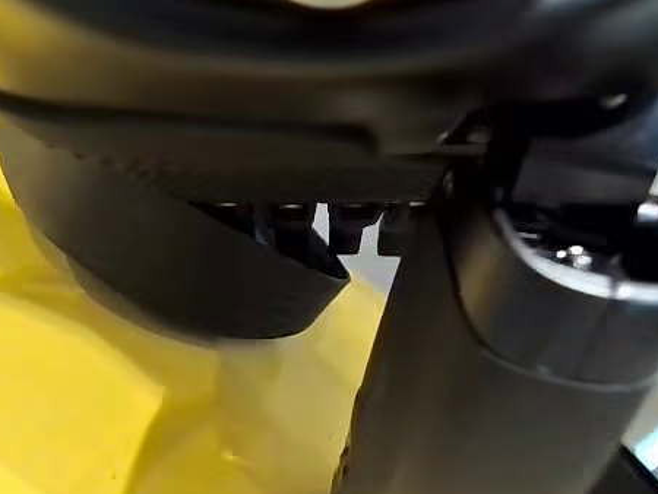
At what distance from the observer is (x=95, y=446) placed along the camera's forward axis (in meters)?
0.095

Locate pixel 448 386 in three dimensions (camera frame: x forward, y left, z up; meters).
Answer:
(0.057, -0.016, -0.018)

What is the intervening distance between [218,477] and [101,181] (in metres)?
0.088

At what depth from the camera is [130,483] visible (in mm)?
92

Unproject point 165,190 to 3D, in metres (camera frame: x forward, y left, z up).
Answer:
(0.077, 0.028, 0.009)

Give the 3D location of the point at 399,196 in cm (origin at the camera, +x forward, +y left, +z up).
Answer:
(7.0, -1.1, 0.8)

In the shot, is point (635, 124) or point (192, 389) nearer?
point (635, 124)

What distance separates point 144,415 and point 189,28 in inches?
3.72

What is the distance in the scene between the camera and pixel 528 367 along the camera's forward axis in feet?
0.170

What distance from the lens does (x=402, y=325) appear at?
0.205 feet

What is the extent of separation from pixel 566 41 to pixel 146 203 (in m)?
0.115

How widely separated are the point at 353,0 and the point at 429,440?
0.055m

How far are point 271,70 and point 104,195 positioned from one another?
98 mm

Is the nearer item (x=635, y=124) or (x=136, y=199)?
(x=635, y=124)

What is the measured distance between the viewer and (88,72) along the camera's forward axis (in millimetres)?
53

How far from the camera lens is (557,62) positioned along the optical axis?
0.160 ft

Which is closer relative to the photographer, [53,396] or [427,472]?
[427,472]

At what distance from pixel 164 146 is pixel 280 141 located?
17mm

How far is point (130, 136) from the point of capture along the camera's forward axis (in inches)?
2.38

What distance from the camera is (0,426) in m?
0.087

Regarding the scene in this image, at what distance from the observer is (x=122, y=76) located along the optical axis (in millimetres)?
54
